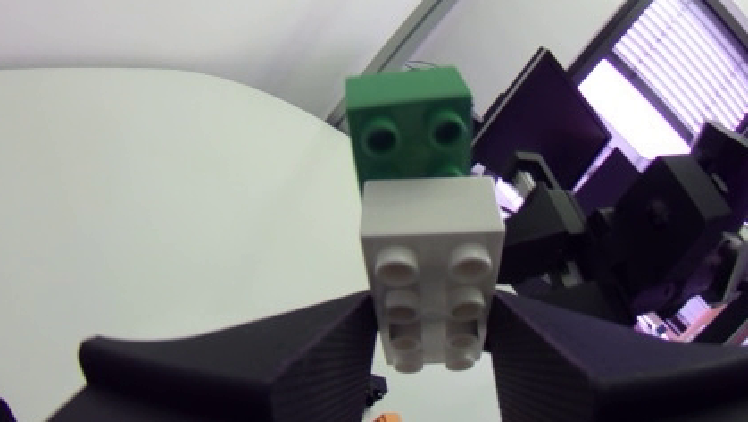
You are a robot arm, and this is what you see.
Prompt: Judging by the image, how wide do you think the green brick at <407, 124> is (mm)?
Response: Approx. 29 millimetres.

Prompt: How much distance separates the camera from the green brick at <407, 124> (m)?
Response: Approx. 0.092 metres.

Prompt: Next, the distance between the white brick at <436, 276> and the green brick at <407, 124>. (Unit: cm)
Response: Approx. 3.6 centimetres.

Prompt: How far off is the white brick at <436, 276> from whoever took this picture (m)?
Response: Approx. 0.095 metres.

